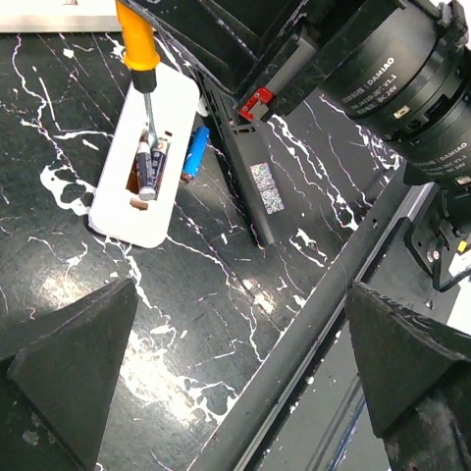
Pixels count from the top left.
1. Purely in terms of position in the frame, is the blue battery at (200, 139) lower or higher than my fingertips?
In the frame, the blue battery at (200, 139) appears higher than the fingertips.
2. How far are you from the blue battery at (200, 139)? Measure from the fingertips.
About 170 millimeters straight-line.
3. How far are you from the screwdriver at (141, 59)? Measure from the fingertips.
About 137 millimeters straight-line.
